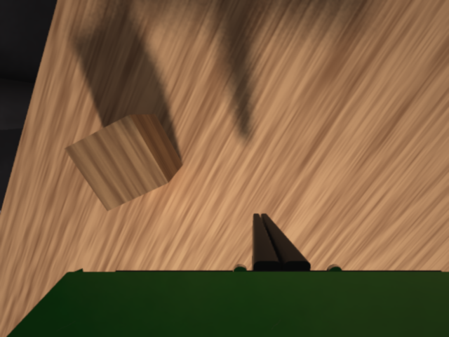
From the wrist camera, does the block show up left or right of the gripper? Left
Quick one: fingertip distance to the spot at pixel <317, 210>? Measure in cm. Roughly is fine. 6 cm
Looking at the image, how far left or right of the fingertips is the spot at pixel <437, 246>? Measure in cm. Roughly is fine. 15 cm to the right
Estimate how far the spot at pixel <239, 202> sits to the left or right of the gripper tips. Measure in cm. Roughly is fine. 1 cm to the left
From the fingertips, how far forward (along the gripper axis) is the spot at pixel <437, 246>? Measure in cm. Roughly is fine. 3 cm
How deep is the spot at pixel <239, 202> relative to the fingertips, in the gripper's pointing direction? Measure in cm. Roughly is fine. 3 cm
